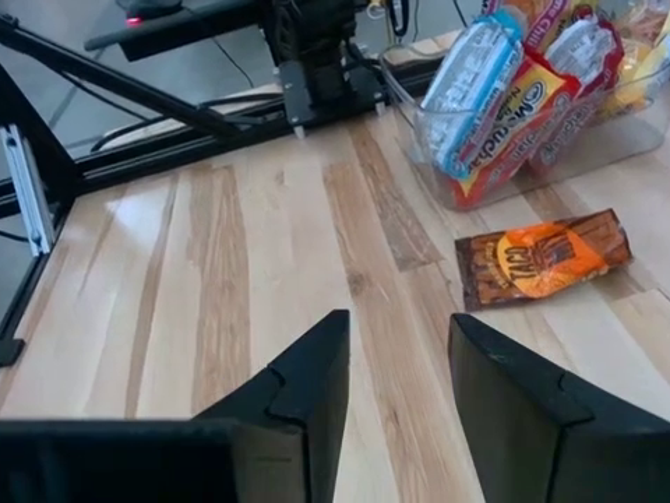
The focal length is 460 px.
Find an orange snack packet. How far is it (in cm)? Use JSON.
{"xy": [521, 264], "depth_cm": 35.7}
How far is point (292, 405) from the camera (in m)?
0.06
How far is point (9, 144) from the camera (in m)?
0.52
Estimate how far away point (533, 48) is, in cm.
40.1
